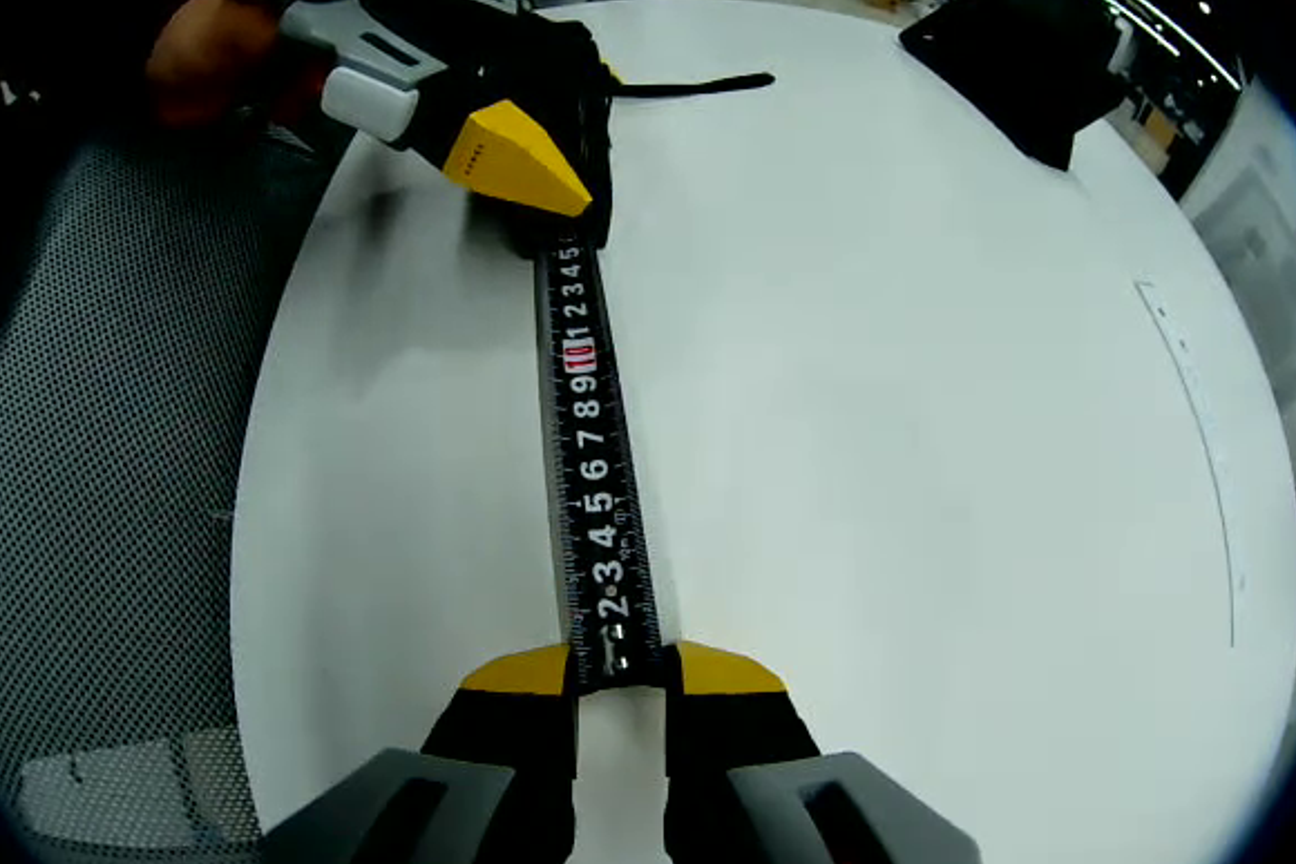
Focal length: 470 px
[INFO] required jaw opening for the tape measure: 2.3 cm
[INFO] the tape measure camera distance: 10.6 cm
